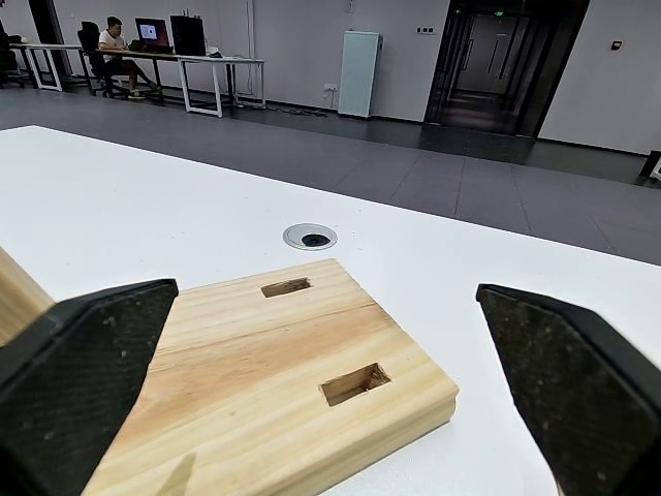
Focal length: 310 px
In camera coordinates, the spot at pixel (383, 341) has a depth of 7.2 inches.
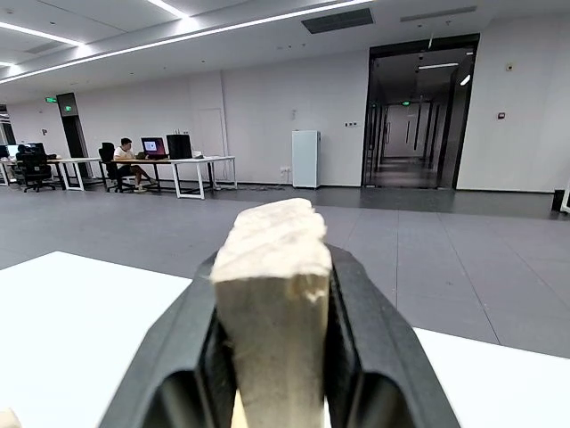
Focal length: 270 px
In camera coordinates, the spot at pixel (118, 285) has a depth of 21.0 inches.
